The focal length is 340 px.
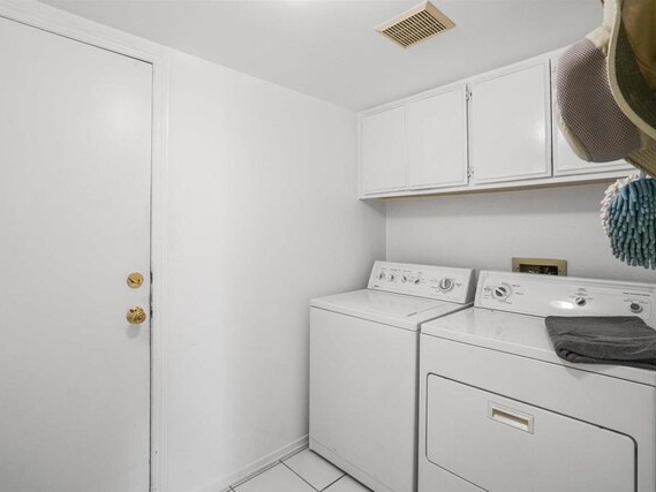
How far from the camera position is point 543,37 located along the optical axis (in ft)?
4.89

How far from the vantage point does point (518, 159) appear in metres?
1.68

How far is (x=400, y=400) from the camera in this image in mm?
1565

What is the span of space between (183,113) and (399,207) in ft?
5.23

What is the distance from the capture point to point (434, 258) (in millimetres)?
2352

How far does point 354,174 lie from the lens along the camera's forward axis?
239 centimetres

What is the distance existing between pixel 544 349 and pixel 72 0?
2.11 metres

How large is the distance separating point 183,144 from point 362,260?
1411mm

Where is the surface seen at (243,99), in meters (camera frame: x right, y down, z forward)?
(-0.45, -0.78, 1.79)

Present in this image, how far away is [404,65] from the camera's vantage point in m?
1.72

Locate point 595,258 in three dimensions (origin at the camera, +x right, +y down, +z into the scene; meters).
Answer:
(1.34, 0.06, 1.74)

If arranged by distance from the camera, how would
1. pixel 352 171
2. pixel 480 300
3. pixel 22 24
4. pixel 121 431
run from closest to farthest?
pixel 22 24 < pixel 121 431 < pixel 480 300 < pixel 352 171

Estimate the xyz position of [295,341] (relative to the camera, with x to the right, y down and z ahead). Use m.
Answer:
(-0.20, 0.58, 2.05)

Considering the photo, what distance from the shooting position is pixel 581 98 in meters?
0.55

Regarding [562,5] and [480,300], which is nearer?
[562,5]

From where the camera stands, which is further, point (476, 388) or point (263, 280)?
point (263, 280)

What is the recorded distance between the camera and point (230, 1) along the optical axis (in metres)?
1.23

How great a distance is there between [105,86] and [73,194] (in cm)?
47

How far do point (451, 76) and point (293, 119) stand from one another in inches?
35.7

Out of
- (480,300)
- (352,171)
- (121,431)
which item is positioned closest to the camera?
(121,431)

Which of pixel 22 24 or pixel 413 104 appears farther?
pixel 413 104

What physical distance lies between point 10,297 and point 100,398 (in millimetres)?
525

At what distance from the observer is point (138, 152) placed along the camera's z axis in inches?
57.7
